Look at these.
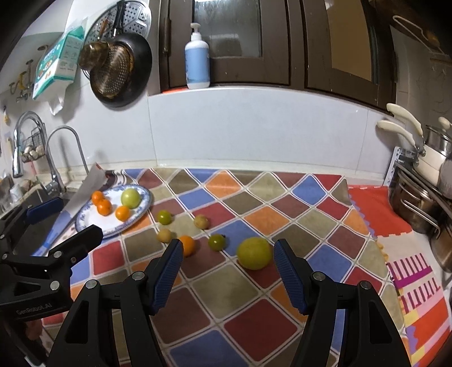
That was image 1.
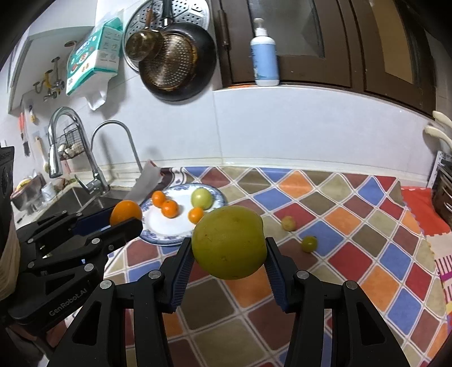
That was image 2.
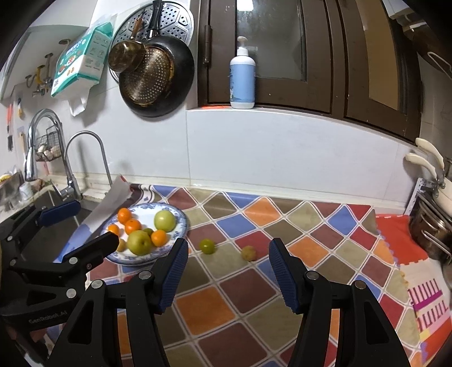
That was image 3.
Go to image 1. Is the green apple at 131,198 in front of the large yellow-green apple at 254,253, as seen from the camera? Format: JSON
{"value": false}
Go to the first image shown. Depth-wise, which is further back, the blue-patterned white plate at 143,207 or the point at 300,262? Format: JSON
{"value": "blue-patterned white plate at 143,207"}
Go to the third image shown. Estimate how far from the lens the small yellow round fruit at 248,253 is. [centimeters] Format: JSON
{"value_cm": 29.0}
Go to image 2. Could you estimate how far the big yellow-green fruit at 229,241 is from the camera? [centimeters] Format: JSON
{"value_cm": 8.5}
